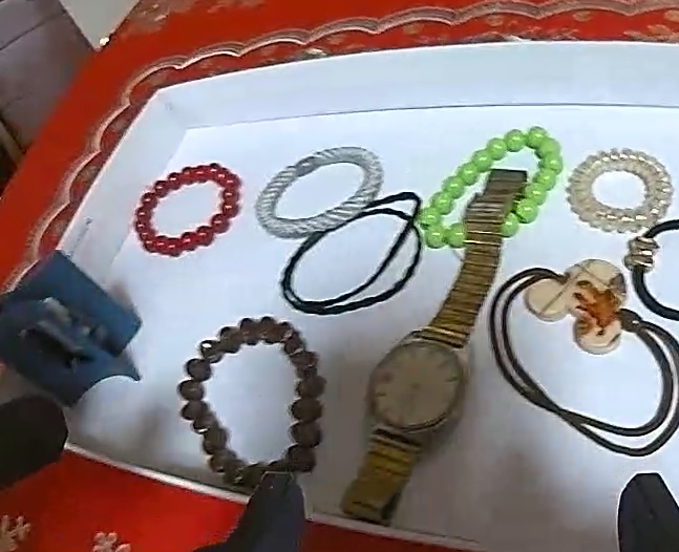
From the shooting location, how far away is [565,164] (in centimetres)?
26.1

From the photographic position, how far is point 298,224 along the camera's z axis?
0.931ft

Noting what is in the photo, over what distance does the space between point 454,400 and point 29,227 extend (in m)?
0.330

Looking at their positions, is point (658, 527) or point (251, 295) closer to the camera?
point (658, 527)

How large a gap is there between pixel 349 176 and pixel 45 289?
14.8 centimetres

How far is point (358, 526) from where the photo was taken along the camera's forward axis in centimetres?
18.9

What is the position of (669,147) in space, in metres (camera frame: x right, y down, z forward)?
(0.138, -0.057, 0.246)

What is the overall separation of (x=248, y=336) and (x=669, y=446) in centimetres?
16.6

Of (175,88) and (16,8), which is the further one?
(16,8)

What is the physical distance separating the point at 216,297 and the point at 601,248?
0.167 m

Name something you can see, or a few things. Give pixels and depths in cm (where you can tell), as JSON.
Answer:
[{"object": "brown bead bracelet", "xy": [252, 403]}, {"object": "green bead bracelet", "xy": [442, 202]}, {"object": "gold watch", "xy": [420, 379], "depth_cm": 22.1}, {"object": "red bead bracelet", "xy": [189, 206]}]

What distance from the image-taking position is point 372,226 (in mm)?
279

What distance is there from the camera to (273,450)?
0.766ft

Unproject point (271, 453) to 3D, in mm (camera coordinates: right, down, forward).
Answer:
(-26, 65, 233)

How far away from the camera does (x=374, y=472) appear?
0.694 ft

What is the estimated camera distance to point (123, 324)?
29.0 centimetres

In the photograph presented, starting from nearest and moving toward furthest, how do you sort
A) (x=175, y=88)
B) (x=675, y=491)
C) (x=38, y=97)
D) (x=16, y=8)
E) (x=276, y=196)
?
(x=675, y=491), (x=276, y=196), (x=175, y=88), (x=16, y=8), (x=38, y=97)

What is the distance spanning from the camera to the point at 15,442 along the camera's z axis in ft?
0.470
